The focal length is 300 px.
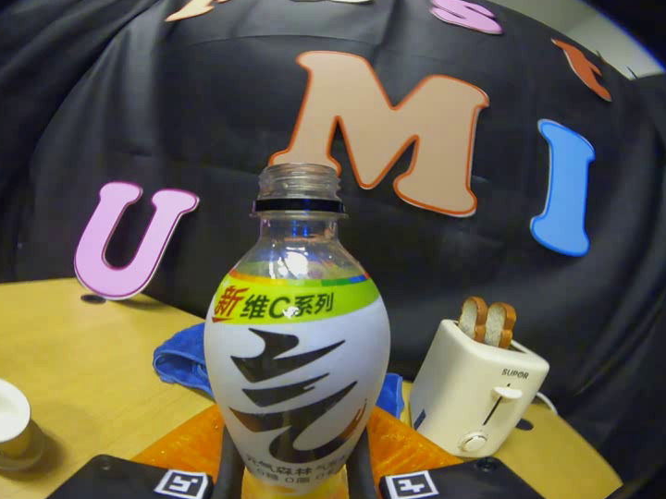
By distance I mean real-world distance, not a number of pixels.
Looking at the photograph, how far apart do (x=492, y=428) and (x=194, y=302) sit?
1.851ft

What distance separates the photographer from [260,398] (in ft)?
0.214

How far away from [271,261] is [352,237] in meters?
0.412

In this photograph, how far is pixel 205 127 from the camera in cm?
53.5

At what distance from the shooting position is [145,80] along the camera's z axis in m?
0.562

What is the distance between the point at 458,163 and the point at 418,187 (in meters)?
0.090

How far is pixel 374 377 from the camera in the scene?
77 mm

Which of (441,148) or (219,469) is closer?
(219,469)

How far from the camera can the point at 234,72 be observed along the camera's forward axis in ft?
1.703

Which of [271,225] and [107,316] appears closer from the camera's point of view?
[271,225]

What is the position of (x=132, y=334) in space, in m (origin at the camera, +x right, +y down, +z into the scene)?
(-0.323, 0.154, 0.385)

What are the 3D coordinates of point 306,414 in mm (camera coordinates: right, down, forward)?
(-6, 48, 66)

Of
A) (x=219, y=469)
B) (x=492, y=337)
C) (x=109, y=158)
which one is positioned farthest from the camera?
(x=109, y=158)

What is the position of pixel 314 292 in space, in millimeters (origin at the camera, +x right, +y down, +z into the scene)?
(-4, 12, 73)

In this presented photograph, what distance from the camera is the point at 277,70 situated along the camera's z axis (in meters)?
0.502

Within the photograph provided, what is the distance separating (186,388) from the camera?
0.290 m

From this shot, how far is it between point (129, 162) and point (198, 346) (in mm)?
562

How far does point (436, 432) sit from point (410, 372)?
0.221 metres

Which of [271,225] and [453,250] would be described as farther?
[453,250]

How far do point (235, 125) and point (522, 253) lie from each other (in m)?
0.594

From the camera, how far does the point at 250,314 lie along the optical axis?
7.0 cm

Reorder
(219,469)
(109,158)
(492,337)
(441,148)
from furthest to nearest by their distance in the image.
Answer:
(109,158) → (441,148) → (492,337) → (219,469)

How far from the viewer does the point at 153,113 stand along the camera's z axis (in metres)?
0.563
